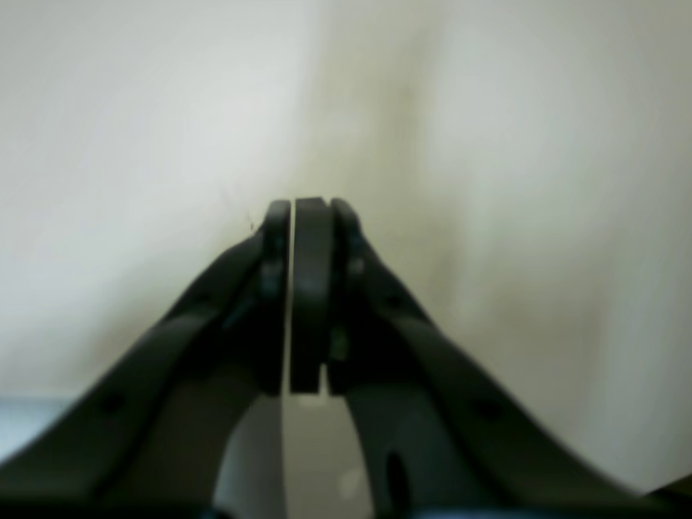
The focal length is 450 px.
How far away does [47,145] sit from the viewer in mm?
115

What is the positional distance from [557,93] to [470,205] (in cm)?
6.6

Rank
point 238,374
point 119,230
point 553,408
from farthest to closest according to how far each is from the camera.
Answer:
point 553,408 > point 119,230 > point 238,374

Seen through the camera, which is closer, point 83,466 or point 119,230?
point 83,466

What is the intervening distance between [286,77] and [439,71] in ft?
0.196

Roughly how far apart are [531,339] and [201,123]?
14.7 cm

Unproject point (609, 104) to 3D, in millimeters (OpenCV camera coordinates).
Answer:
(115, -68, 206)

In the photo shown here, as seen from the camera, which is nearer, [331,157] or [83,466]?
[83,466]

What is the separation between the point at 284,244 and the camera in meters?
0.095

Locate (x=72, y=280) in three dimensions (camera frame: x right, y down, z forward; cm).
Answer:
(-7.4, 0.6, 11.7)

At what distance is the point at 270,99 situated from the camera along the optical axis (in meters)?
0.142

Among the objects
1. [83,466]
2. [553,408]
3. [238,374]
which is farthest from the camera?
[553,408]

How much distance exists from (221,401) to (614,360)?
184mm

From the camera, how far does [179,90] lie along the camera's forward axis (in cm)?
13.0

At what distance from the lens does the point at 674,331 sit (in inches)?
8.64

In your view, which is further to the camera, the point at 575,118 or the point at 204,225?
the point at 575,118

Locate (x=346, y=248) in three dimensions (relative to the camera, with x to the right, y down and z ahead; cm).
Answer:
(0.0, -0.2, 9.6)

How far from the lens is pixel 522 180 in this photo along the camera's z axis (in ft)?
0.607

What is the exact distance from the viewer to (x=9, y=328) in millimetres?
111

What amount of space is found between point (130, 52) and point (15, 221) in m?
0.056

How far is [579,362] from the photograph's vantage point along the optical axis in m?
0.195

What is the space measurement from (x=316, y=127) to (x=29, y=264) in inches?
3.67

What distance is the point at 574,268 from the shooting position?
195 mm
